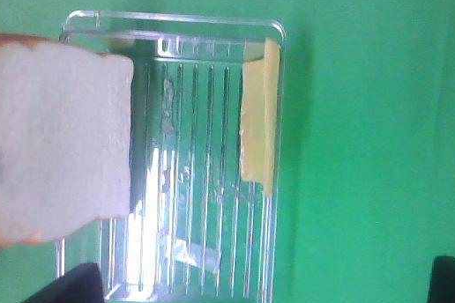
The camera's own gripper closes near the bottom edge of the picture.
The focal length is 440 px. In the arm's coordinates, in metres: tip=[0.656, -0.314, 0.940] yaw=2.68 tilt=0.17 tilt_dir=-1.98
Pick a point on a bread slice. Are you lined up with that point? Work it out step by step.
Bread slice: at (55, 105)
Going straight down, the gripper lands at: (258, 173)
Error right in the picture ≈ -0.103 m
Error up in the picture ≈ 0.045 m
Picture right, in the arm's axes = (cos(yaw), sin(yaw)) = (cos(2.68), sin(2.68)) = (-0.895, 0.445)
Picture up, in the arm's axes = (-sin(yaw), cos(yaw)) = (-0.445, -0.895)
Move = error right × picture right + error up × picture up = -0.103 × (-0.895, 0.445) + 0.045 × (-0.445, -0.895) = (0.072, -0.086) m
New position = tip + move = (0.656, -0.314) + (0.072, -0.086) = (0.728, -0.400) m
Distance to move = √(0.072² + (-0.086)²) = 0.112 m
Lined up (within 0.02 m)? 0.112 ≥ 0.02, so no
